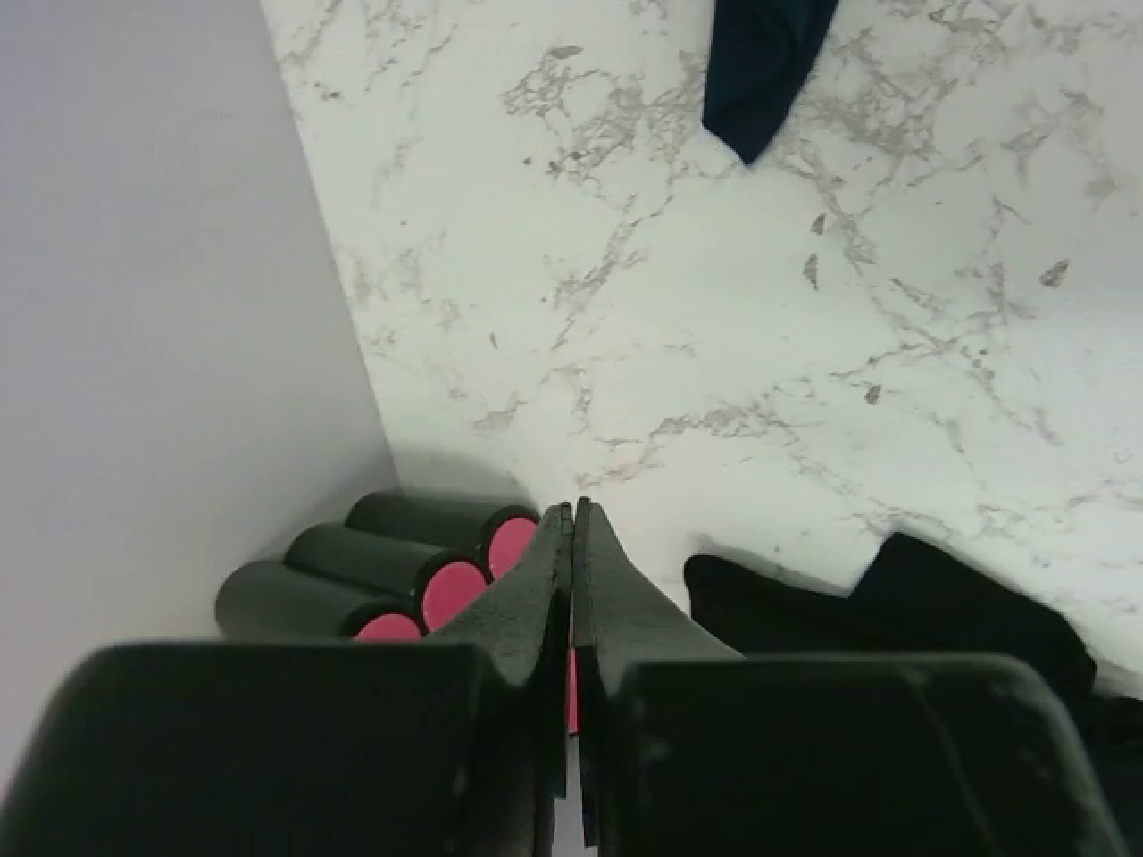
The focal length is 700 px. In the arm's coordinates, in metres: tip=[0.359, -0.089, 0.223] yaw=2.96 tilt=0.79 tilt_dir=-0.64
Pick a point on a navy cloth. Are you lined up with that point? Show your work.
Navy cloth: pixel (763, 40)
Where the gripper would land if lowered straight down: (923, 271)
Error right in the picture ~ -0.081 m
Error up in the picture ~ 0.079 m
Picture right, in the arm's axes = (cos(yaw), sin(yaw)) = (cos(2.96), sin(2.96)) = (-0.984, 0.181)
Picture up, in the arm's axes = (-sin(yaw), cos(yaw)) = (-0.181, -0.984)
Move = error right * picture right + error up * picture up = -0.081 * (-0.984, 0.181) + 0.079 * (-0.181, -0.984) = (0.065, -0.092) m
New position = tip + move = (0.359, -0.089) + (0.065, -0.092) = (0.424, -0.181) m
Distance to move = sqrt(0.065**2 + (-0.092)**2) = 0.113 m
Lined up (within 0.02 m)? 0.113 >= 0.02, so no
